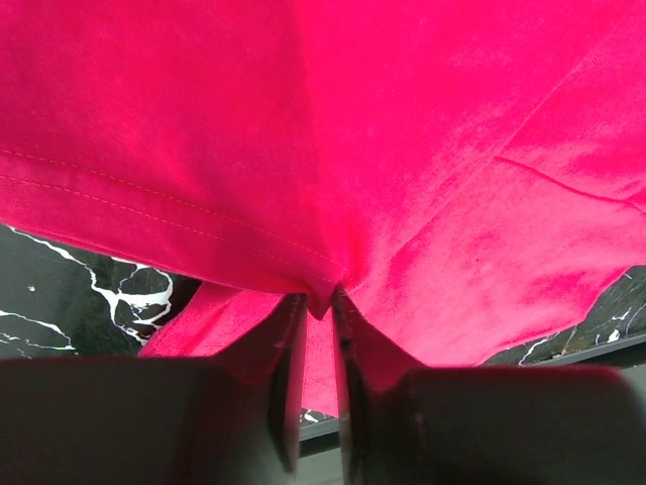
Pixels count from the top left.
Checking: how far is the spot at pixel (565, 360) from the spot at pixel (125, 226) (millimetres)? About 261 millimetres.
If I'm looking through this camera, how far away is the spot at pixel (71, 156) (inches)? It's 4.1 inches away.
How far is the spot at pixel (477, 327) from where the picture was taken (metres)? I'd say 0.193 metres.
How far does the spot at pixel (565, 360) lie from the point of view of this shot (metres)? Somewhere near 0.247 metres.
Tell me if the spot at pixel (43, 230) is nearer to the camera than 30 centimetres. Yes.
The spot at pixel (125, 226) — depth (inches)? Approximately 4.6 inches.
